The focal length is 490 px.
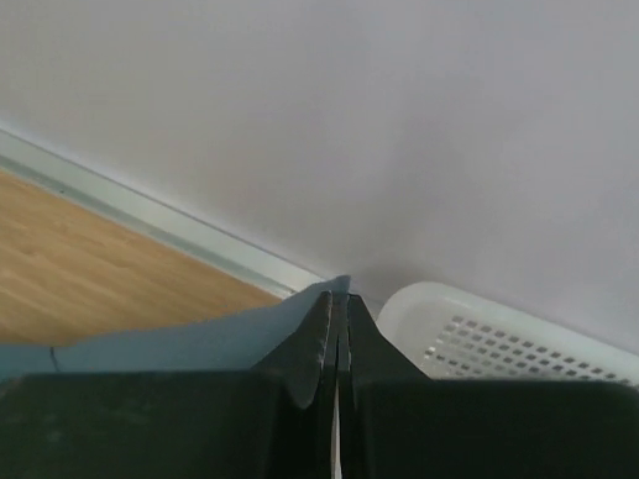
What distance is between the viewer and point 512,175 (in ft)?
0.759

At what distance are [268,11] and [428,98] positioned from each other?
7.9cm

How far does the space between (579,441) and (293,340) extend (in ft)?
0.250

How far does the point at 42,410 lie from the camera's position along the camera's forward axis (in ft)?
0.113

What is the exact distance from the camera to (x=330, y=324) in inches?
4.49

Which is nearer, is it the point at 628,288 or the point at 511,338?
the point at 628,288

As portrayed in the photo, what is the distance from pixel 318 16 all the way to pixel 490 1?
2.80 inches

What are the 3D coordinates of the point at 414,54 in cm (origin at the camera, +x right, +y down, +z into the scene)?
(3.9, -7.6, 19.8)

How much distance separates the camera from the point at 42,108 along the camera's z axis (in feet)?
1.278

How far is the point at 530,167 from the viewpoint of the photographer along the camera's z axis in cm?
22.1

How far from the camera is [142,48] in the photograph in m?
0.273

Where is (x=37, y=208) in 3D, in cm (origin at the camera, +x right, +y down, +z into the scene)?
(-23.8, -2.6, 42.1)

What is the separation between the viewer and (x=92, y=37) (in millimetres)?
283

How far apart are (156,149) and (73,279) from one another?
13.0cm

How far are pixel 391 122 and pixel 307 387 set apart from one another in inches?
7.20

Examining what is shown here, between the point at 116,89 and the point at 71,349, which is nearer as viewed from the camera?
the point at 116,89

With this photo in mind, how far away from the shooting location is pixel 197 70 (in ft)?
0.881

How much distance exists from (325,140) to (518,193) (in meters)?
0.107

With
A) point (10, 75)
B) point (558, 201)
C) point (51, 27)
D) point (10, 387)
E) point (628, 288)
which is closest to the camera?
point (10, 387)

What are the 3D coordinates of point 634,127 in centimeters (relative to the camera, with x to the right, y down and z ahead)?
(12.3, -4.4, 18.1)

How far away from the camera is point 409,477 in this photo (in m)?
0.030

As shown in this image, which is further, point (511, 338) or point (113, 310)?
point (113, 310)

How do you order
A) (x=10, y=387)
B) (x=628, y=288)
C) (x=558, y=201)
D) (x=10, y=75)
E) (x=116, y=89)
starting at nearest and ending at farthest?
(x=10, y=387), (x=558, y=201), (x=628, y=288), (x=116, y=89), (x=10, y=75)
